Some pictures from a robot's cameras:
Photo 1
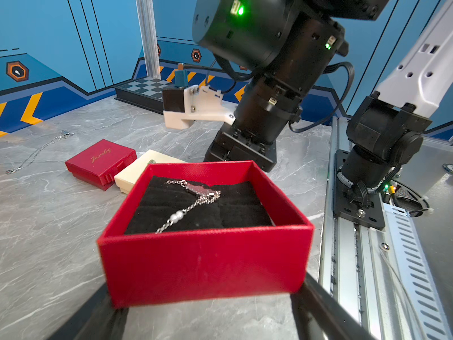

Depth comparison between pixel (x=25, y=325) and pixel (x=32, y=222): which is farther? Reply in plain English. Pixel (x=32, y=222), by depth.
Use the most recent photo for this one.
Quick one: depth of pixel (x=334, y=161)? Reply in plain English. Its depth is about 0.445 meters.
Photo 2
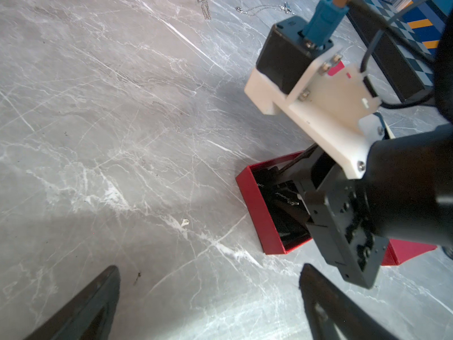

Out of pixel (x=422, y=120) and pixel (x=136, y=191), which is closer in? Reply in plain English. Pixel (x=136, y=191) sits closer.
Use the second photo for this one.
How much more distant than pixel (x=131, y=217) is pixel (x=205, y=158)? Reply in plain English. Roughly 0.049 meters.
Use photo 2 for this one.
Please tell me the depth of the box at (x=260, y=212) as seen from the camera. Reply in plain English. Roughly 0.191 meters from the viewpoint.
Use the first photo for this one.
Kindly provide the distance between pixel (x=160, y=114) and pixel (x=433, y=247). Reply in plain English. 0.621 meters
